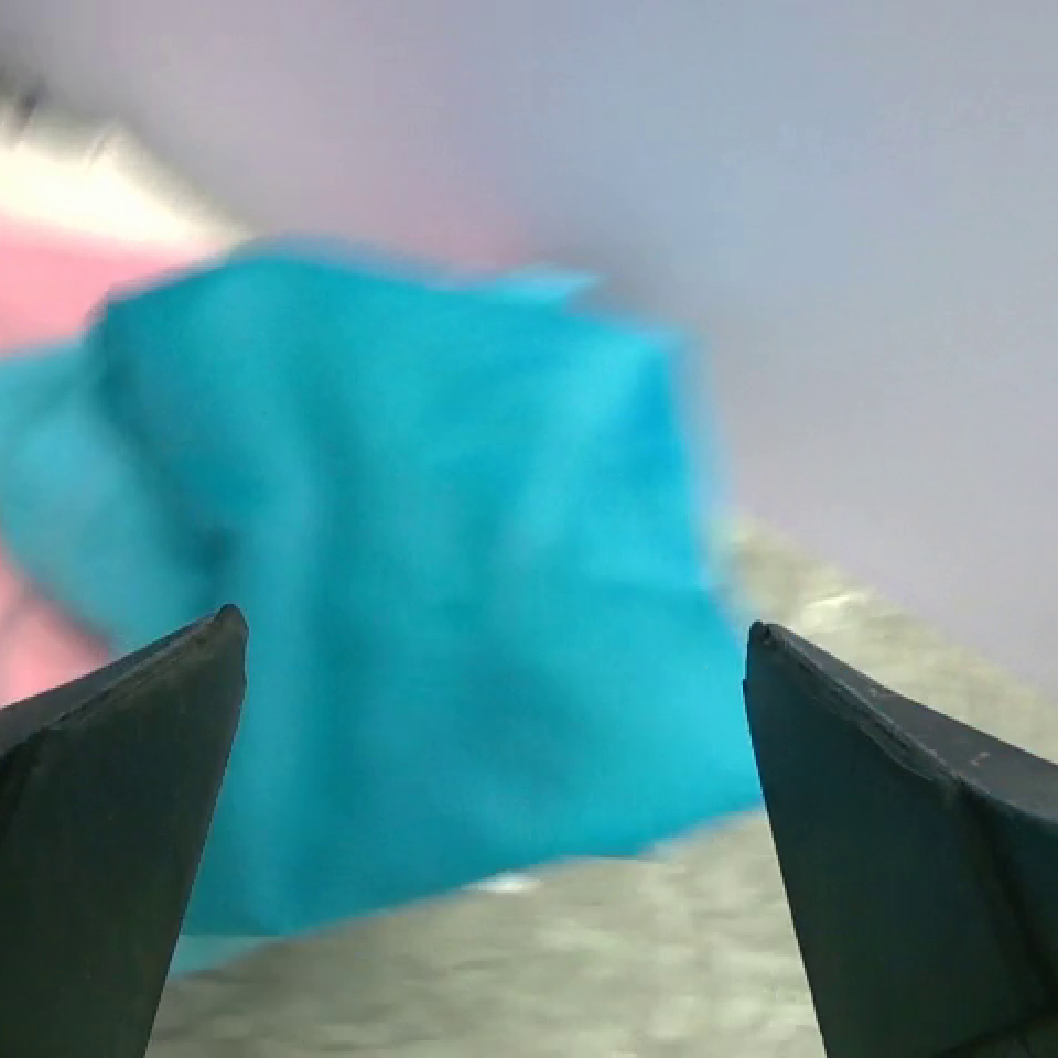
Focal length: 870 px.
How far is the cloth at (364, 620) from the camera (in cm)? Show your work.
Real size ≈ 20.9 cm
Endpoints: (275, 245), (429, 892)
Size in the image = √((429 − 275)² + (892 − 245)²) = 665 px
Distance = focal length × real size ÷ size in the image = 870 × 20.9 ÷ 665 = 27.3 cm
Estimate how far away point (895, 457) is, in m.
0.414
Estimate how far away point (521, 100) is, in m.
0.290
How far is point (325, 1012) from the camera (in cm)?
30.1
